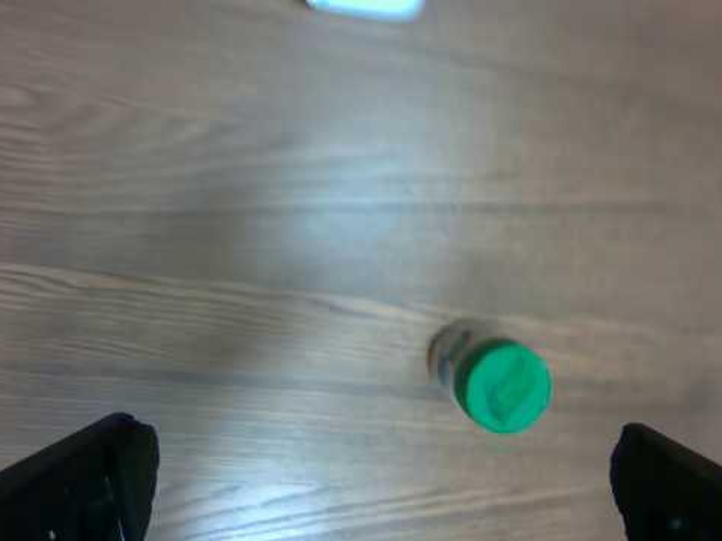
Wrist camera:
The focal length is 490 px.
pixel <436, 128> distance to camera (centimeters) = 40.3
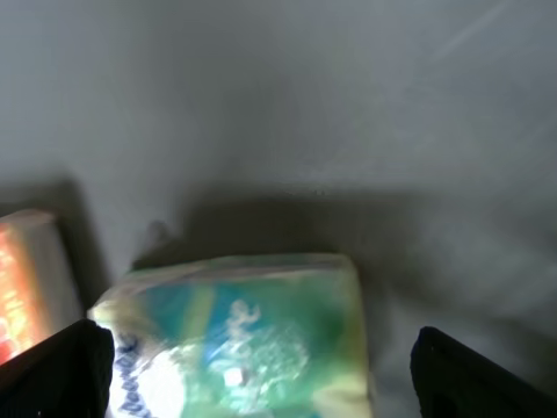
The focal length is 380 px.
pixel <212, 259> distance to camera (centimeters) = 12.2
